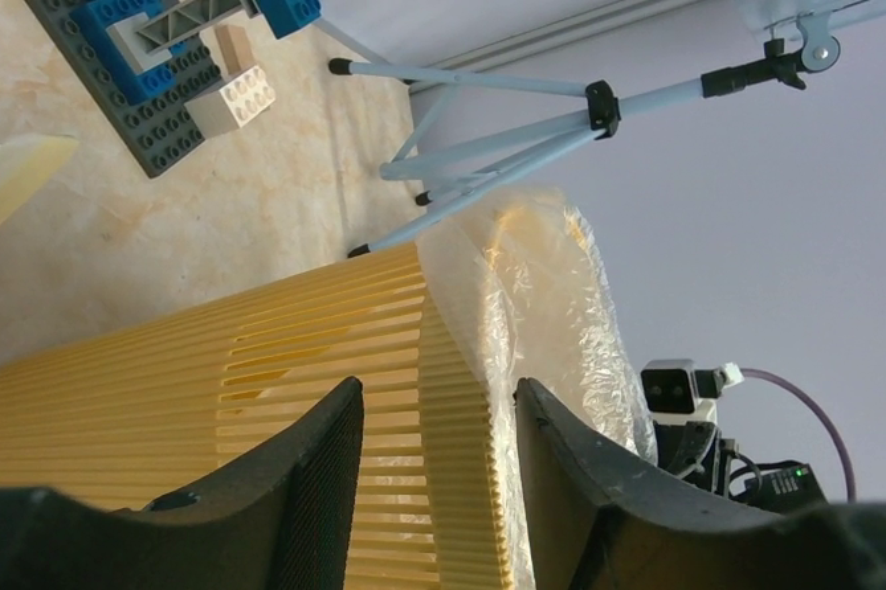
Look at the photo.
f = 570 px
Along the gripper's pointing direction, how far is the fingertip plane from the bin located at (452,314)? 2.2 cm
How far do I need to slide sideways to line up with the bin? right 0.3 cm
